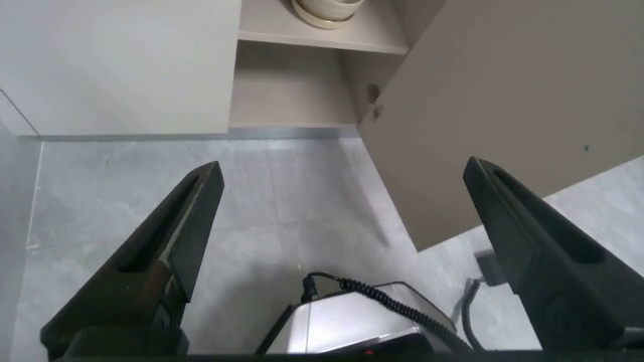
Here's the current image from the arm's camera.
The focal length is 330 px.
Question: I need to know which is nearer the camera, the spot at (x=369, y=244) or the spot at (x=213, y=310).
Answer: The spot at (x=213, y=310) is in front.

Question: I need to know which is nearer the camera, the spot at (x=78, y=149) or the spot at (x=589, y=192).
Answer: The spot at (x=78, y=149) is in front.

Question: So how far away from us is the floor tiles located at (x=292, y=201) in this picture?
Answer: About 90.5 cm.

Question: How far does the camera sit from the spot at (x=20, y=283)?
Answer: Maybe 65.5 cm.

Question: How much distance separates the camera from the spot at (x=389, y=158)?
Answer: About 82.2 cm from the camera.

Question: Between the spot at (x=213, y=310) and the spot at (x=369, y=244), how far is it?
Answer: Roughly 43.9 cm.

